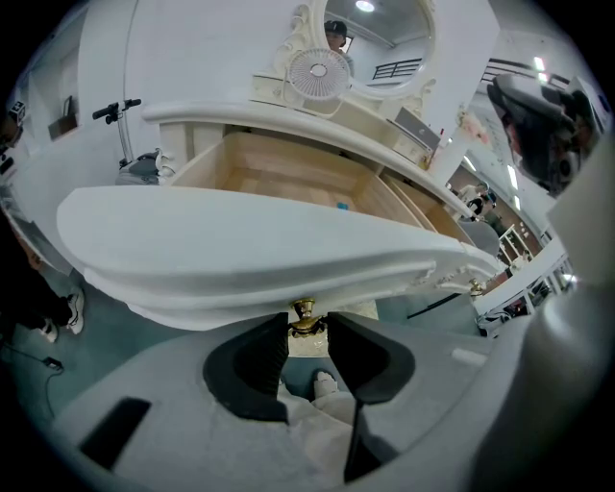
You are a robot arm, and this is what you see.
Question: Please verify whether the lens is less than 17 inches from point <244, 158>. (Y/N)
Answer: Y.

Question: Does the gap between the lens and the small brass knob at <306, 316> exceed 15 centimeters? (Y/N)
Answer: N.

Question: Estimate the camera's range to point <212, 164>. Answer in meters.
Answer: 0.176 meters or so.

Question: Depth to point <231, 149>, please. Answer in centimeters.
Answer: Somewhere near 23.2 centimeters.

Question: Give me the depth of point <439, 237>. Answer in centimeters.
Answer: I'd estimate 11.6 centimeters.

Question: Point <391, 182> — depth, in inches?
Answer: Roughly 11.6 inches.

